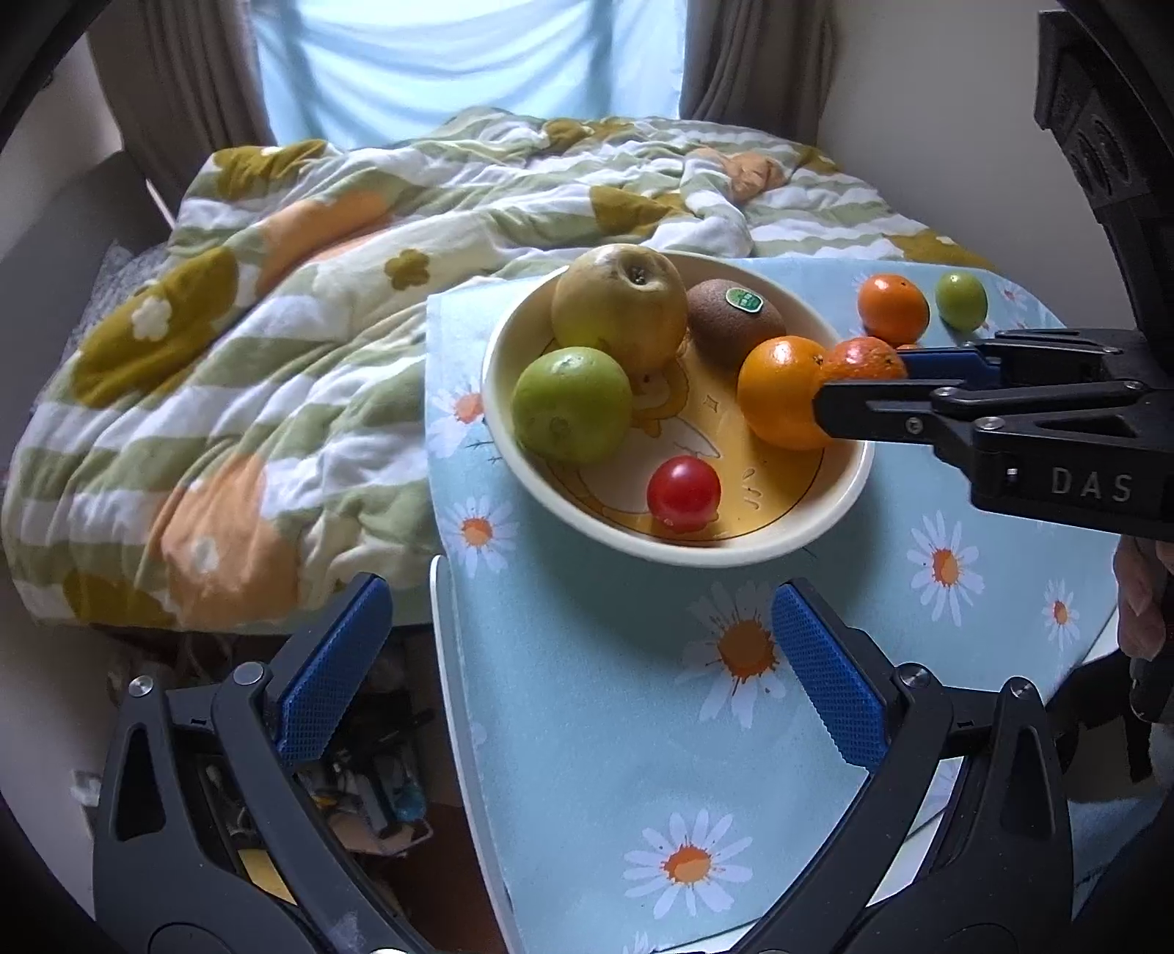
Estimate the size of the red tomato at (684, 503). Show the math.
Actual span ~ 3.2 cm
Edge pixels: (684, 455), (684, 533)
Apparent span = 533 - 455 = 78 px
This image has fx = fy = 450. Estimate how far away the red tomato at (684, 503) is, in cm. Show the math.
Distance = focal length * actual span / apparent span = 450 * 3.2 / 78 = 18.5 cm
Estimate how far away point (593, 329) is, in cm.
20.7
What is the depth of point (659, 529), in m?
0.19
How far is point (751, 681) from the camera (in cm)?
16.3
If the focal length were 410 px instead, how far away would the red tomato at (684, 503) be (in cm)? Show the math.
Distance = focal length * actual span / apparent span = 410 * 3.2 / 78 = 16.8 cm
